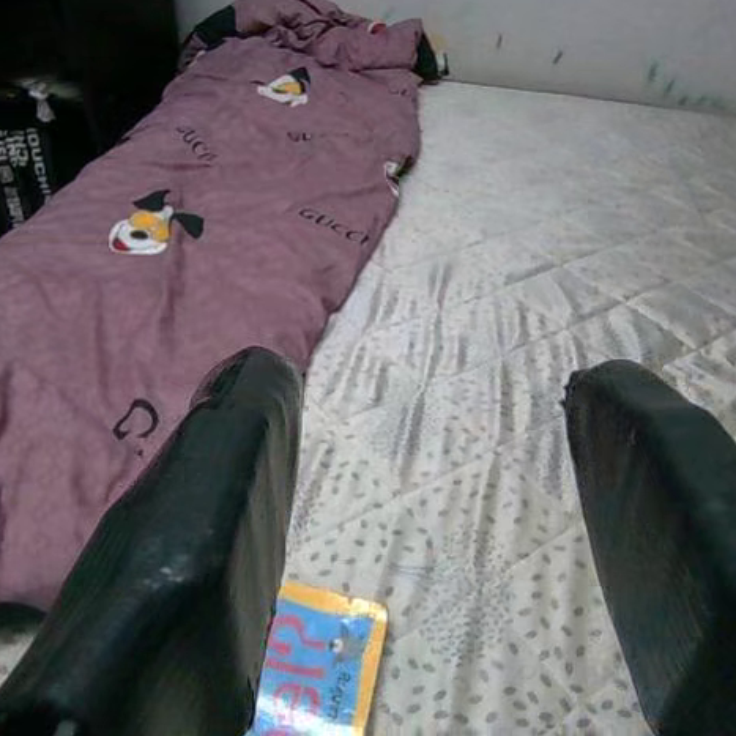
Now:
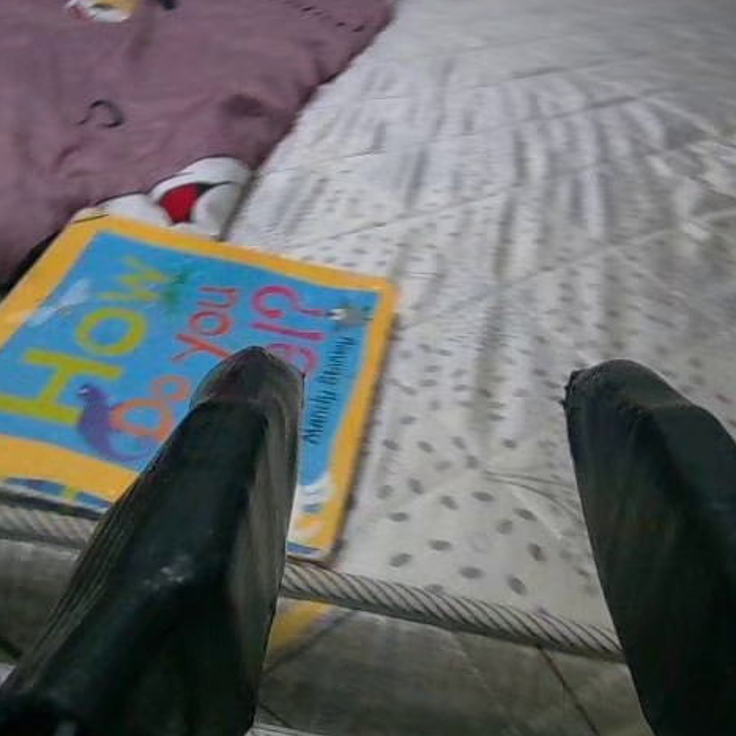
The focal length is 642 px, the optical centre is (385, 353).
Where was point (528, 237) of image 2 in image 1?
[509, 514]
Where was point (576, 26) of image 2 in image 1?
[570, 197]
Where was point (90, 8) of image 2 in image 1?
[128, 238]
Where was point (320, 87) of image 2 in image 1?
[331, 318]
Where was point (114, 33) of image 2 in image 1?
[149, 283]
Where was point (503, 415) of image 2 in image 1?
out of view
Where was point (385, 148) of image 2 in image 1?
[386, 402]
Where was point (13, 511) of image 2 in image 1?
out of view
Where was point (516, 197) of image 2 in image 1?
[500, 460]
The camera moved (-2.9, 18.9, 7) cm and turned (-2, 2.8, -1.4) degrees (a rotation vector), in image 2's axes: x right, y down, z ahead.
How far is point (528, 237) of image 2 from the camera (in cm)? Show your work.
Match in image 1: (509, 514)
Lens distortion: small
Without the rotation = (509, 514) rotated by (2, -2.8, 1.4) degrees = (472, 492)
Disparity in y = 492 - 237 = 255 px
Pixels from centre = 492 - 353 = 139 px
Depth = (focal length * move down - pixels from centre * move ahead) / disparity = (642 * 18.9 - 139 * 7) / 255 = (12133.8 - 973) / 255 = 11160.8 / 255 = 43.8 cm
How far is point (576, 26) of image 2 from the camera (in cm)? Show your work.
Match in image 1: (570, 197)
Lens distortion: small
Without the rotation = (570, 197) rotated by (2, -2.8, 1.4) degrees = (542, 179)
Disparity in y = 179 - 26 = 153 px
Pixels from centre = 179 - 353 = -174 px
Depth = (focal length * move down - pixels from centre * move ahead) / disparity = (642 * 18.9 - (-174) * 7) / 153 = (12133.8 - (-1218)) / 153 = 13351.8 / 153 = 87.3 cm
